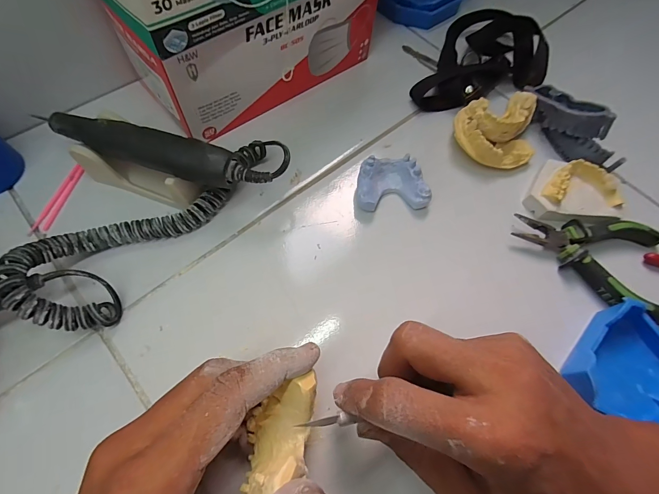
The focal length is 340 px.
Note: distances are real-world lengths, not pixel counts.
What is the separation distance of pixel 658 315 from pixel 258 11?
1.142 feet

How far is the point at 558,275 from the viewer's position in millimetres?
261

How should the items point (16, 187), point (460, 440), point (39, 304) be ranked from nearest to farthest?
point (460, 440) → point (39, 304) → point (16, 187)

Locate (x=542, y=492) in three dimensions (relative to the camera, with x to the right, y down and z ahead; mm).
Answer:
(86, 100, 136)

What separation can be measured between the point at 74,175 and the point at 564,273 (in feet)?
1.279

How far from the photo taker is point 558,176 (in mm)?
279

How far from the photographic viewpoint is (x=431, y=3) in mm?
361

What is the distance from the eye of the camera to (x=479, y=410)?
0.472 feet

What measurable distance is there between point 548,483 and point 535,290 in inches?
6.38

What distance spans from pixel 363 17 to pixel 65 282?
1.049 ft

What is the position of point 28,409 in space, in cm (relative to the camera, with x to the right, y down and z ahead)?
(-18.8, 10.1, 20.9)

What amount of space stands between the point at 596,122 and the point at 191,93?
1.046 ft

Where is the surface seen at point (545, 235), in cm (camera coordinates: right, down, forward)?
(16.7, -0.9, 26.5)

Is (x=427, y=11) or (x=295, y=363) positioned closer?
(x=295, y=363)

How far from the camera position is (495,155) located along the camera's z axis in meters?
0.285

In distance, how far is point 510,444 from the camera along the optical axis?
134 millimetres

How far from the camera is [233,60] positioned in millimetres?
250

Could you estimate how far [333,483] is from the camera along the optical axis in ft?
0.645

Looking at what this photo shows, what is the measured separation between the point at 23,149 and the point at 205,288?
0.639 ft

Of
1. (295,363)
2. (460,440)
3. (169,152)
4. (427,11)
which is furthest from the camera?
(427,11)

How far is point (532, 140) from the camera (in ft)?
1.033

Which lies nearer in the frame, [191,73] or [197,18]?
[197,18]
